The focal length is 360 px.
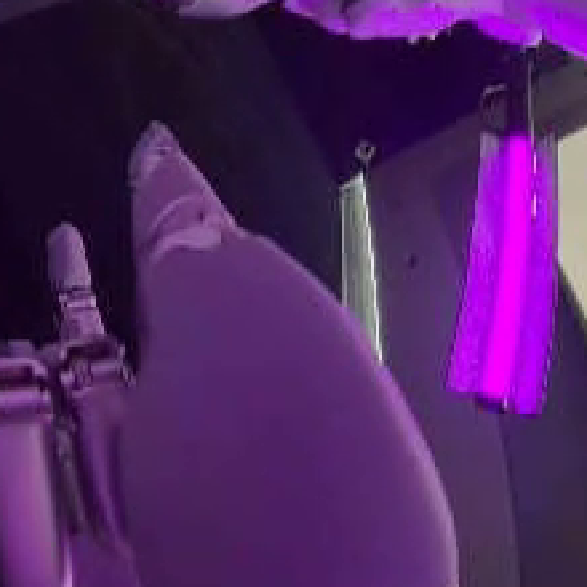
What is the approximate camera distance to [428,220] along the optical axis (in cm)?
256.2

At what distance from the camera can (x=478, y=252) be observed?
20.06 inches

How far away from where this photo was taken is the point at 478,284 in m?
0.500

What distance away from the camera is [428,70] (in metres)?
2.783
